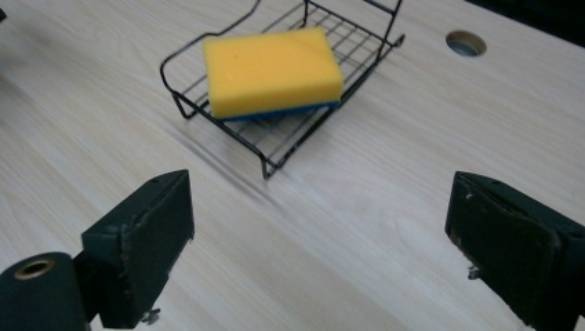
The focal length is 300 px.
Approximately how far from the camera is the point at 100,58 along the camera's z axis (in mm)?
339

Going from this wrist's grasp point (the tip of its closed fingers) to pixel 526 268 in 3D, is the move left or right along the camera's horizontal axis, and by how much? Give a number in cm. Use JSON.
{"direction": "right", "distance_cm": 4.2}

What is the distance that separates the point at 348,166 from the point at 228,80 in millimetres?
130

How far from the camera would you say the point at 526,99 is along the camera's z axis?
1.067 ft

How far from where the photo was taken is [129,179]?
0.27 meters

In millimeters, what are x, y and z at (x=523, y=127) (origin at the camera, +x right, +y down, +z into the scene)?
(239, -39, 307)

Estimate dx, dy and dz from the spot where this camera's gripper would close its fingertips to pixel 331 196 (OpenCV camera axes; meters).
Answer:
(0.026, 0.021, 0.152)

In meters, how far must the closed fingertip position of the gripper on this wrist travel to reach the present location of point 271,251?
0.14

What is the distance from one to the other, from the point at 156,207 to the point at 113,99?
29.4 cm

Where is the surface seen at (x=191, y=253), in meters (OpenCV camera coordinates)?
(-0.080, 0.070, 0.237)

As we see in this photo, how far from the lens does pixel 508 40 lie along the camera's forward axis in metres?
0.37

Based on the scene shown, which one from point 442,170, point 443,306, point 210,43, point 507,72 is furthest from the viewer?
point 507,72

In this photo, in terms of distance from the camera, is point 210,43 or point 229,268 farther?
point 210,43

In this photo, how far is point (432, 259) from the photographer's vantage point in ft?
0.79

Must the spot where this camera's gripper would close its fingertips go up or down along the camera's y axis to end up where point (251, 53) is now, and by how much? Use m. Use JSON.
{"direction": "up", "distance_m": 0.101}

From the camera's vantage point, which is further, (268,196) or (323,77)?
(268,196)

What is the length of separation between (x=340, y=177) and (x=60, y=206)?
0.24 metres

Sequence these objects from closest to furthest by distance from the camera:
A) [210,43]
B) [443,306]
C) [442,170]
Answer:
[443,306] < [210,43] < [442,170]

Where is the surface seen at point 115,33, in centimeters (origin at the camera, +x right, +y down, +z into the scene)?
(-21.4, -15.9, 36.0)

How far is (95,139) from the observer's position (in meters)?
0.29

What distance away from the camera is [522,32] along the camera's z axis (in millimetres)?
381

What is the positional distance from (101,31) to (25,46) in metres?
0.08

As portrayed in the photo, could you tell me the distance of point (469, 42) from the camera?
0.38 meters

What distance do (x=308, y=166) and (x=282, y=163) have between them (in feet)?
0.08

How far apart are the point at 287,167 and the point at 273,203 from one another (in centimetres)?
3.7

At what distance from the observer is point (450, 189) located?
0.27m

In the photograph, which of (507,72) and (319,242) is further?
(507,72)
